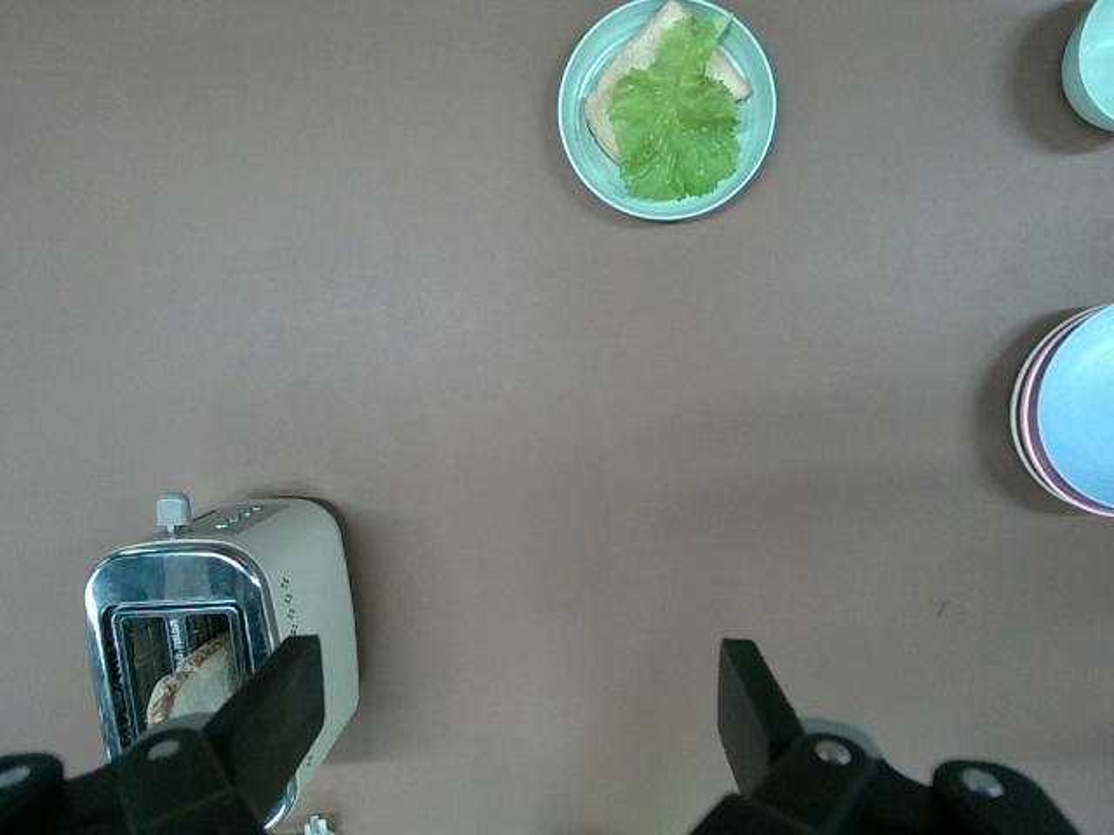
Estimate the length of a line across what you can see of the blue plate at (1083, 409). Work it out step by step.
Real size ~ 14.8 cm
Opposite edges: (1075, 327), (1075, 487)
Size in the image = 487 - 327 = 160 px
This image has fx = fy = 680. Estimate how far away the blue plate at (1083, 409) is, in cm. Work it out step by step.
Distance from the camera = focal length * real size / size in the image = 680 * 14.8 / 160 = 62.9 cm
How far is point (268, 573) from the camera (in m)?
0.541
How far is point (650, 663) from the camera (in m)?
0.703
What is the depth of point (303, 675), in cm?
14.1
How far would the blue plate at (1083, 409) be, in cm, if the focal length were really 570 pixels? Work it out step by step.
Distance from the camera = focal length * real size / size in the image = 570 * 14.8 / 160 = 52.7 cm
